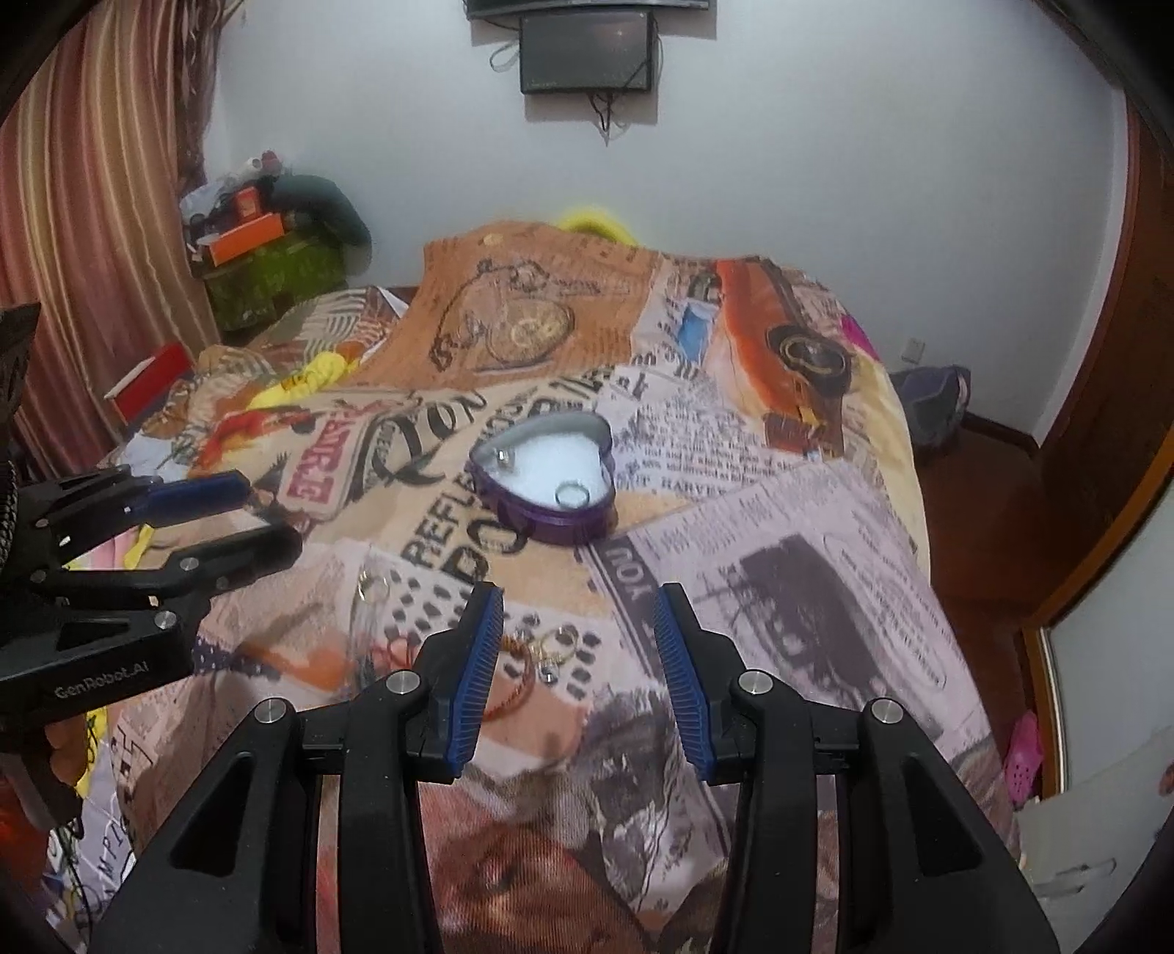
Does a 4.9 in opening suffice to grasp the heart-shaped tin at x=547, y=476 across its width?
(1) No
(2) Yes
(2) Yes
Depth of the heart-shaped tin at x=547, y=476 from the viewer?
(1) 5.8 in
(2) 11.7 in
(2) 11.7 in
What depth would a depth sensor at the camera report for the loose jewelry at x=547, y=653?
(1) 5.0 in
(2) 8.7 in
(2) 8.7 in
